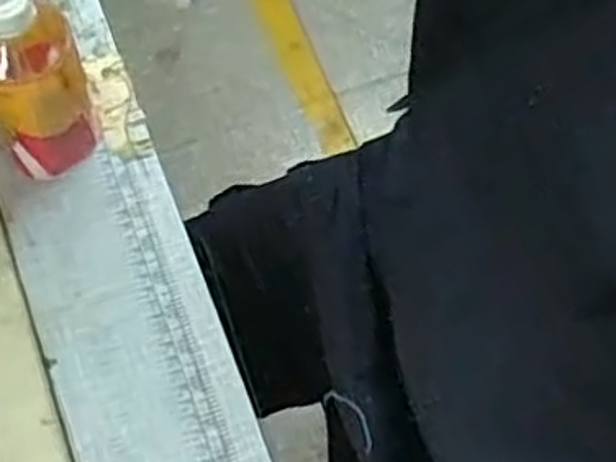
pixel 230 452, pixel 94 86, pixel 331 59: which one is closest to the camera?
pixel 230 452

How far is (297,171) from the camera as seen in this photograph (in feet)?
2.513

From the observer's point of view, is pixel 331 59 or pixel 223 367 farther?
pixel 331 59

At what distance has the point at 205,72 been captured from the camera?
1506mm

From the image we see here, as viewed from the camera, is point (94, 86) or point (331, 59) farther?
point (331, 59)

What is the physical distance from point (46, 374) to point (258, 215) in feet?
0.712

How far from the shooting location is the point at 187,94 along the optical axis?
149.2 centimetres

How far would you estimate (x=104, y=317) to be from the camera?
2.070 feet

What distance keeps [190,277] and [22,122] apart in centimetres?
15.8

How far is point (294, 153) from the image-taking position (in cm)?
150.8

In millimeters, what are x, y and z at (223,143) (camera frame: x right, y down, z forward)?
(-135, -140, 1482)

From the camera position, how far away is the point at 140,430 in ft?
2.006

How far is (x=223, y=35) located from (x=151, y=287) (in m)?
0.948

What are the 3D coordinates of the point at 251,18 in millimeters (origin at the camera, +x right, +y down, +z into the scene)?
(-95, -353, 1531)

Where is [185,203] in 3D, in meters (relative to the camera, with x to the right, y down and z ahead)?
(-0.188, -0.042, 1.436)

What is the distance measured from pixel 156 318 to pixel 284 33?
0.978 meters

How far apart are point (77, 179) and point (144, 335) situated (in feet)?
0.398

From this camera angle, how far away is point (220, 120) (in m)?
1.491

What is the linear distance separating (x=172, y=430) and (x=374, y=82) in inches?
39.02

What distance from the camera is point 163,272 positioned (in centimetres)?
64.5

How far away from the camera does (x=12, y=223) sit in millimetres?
641

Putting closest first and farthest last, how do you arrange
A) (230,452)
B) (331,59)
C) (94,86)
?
(230,452), (94,86), (331,59)
